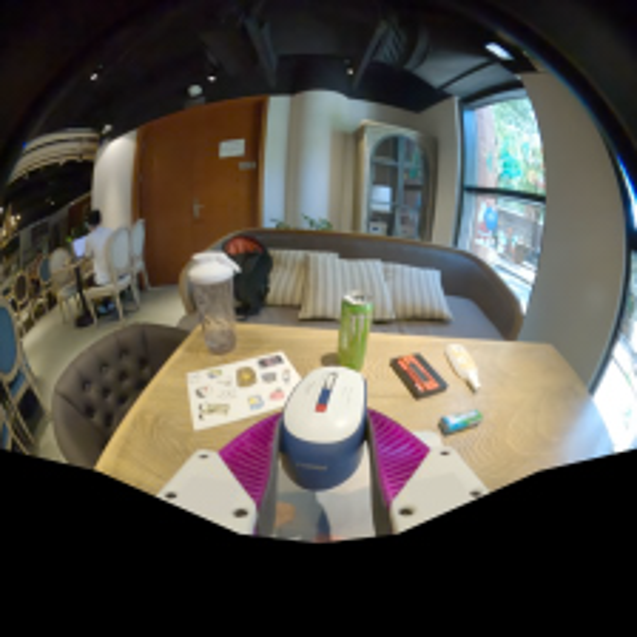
Of the two, the spot at (115,268) and the spot at (322,118), the one nearest the camera is the spot at (115,268).
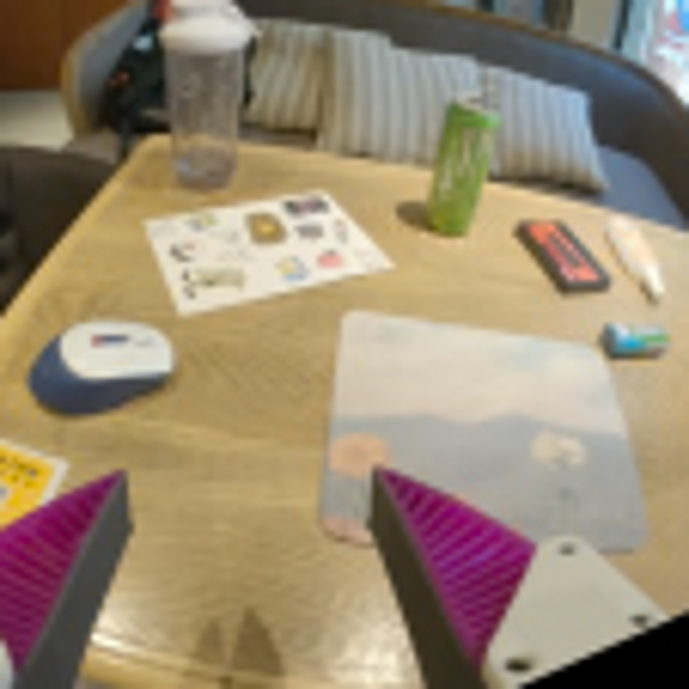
Of the two, the spot at (76,399) and the spot at (545,167), the one nearest the camera is the spot at (76,399).
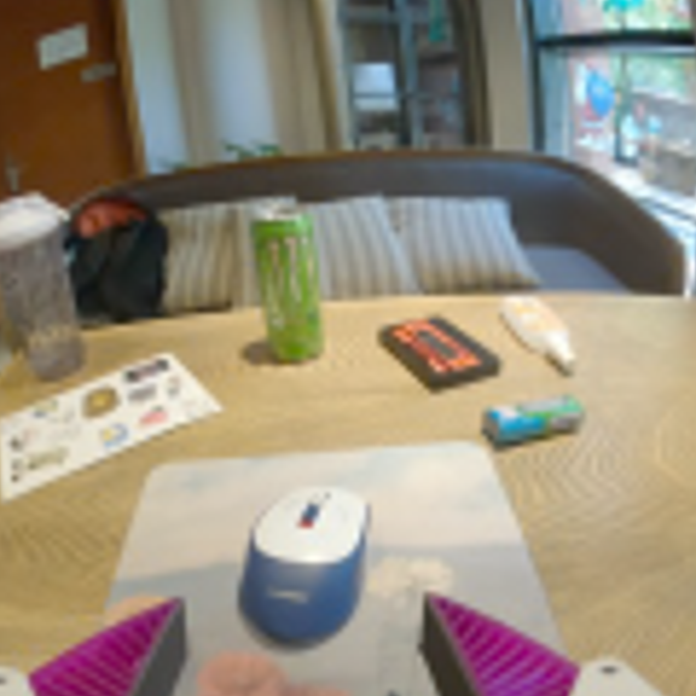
Of the two, the spot at (629,495) and the spot at (629,49), the one nearest the camera is the spot at (629,495).
